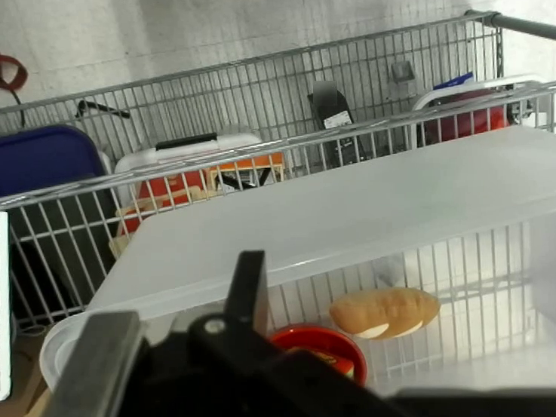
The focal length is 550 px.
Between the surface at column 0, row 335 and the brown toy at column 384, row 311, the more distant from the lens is the brown toy at column 384, row 311.
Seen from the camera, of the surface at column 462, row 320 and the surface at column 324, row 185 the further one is the surface at column 462, row 320.
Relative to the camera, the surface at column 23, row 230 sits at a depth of 658 mm.
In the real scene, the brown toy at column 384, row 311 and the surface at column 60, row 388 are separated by 626 mm, point to point.
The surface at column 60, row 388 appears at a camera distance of 98 mm.
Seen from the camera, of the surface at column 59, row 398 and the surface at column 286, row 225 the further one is the surface at column 286, row 225.
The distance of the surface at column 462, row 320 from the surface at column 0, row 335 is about 566 mm.
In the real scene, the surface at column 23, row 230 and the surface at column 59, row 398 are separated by 616 mm, point to point.
